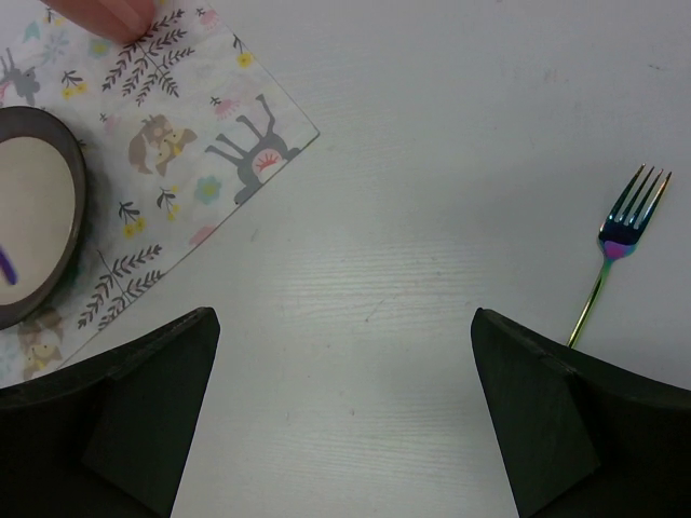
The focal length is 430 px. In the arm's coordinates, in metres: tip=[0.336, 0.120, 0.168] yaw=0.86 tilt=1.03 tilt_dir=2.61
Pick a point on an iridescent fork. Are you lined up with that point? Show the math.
Iridescent fork: pixel (622, 229)
Going straight down, the gripper lands at: (411, 319)
Gap right in the image ≈ 0.140 m
Gap up in the image ≈ 0.057 m
Image right, in the arm's axes = (cos(yaw), sin(yaw)) = (cos(0.86), sin(0.86)) = (0.652, 0.758)
Image up, in the arm's axes = (-sin(yaw), cos(yaw)) = (-0.758, 0.652)
Move = gap right × image right + gap up × image up = 0.140 × (0.652, 0.758) + 0.057 × (-0.758, 0.652) = (0.048, 0.143) m
Target = tip + move = (0.336, 0.120) + (0.048, 0.143) = (0.384, 0.263) m
Distance to move = √(0.048² + 0.143²) = 0.151 m
Lined up (within 0.02 m)? 0.151 ≥ 0.02, so no
